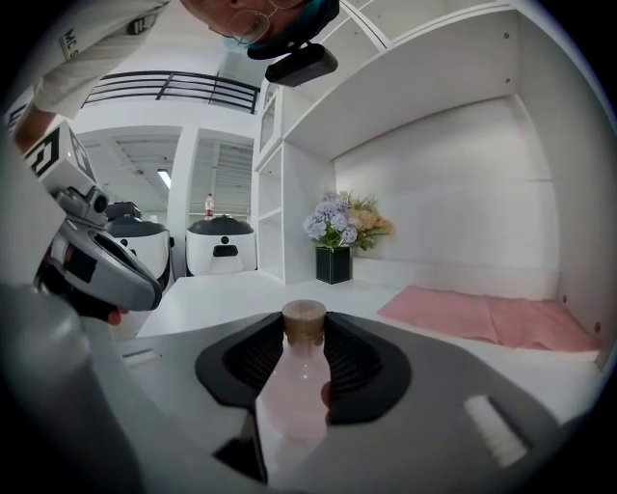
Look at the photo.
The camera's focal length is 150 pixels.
Question: Which of these two is further from the camera: the point at (203, 237), the point at (378, 208)?
Answer: The point at (203, 237)

Question: What distance is the point at (197, 162) from the camera at? A rough figure will do.
Answer: 2.12m

Question: How far back from the lens is the point at (254, 114)? A rough figure will do.
Answer: 1.64m

Question: Looking at this photo, is the point at (334, 299) or the point at (225, 244) farther from where the picture was taken?
Answer: The point at (225, 244)

